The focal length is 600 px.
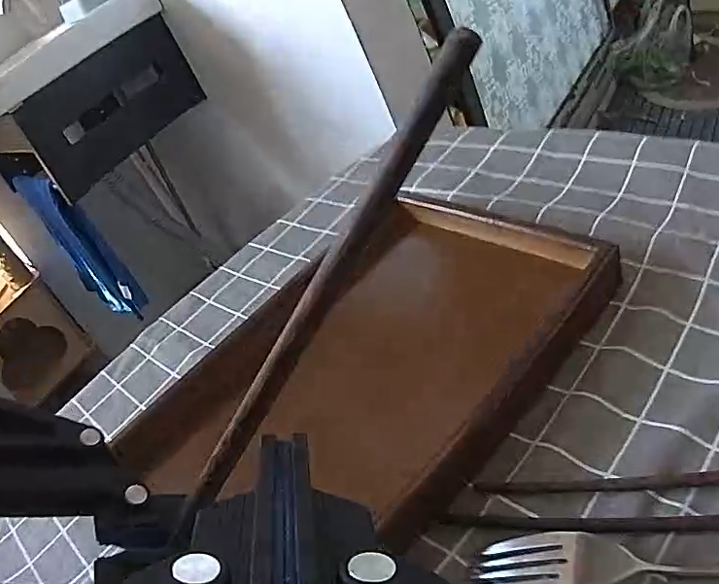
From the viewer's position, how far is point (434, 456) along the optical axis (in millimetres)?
245

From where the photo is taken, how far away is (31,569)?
11.75 inches

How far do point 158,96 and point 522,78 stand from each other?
2.413ft

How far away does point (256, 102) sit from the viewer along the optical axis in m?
0.964

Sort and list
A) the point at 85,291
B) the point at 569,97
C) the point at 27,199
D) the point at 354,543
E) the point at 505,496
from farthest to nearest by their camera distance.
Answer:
the point at 569,97
the point at 85,291
the point at 27,199
the point at 505,496
the point at 354,543

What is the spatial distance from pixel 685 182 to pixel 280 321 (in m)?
0.284

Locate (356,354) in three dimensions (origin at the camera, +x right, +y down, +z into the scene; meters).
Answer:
(-0.002, 0.035, 0.340)

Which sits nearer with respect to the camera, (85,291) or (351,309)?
(351,309)

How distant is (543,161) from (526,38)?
0.900m

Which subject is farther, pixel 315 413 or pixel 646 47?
pixel 646 47

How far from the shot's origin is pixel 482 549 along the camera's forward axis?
0.233 m

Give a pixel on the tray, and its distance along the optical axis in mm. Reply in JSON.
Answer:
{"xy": [439, 339], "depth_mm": 325}

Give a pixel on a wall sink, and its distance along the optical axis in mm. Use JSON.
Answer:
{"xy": [80, 77], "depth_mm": 841}

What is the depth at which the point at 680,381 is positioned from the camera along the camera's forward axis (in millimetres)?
254

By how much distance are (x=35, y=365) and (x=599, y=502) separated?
4.041ft

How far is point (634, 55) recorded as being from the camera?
147.4 cm

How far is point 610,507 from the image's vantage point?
0.738 ft

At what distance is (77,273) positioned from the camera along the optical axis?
1.249 m

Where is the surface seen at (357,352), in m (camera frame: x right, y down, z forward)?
(-0.001, 0.034, 0.341)
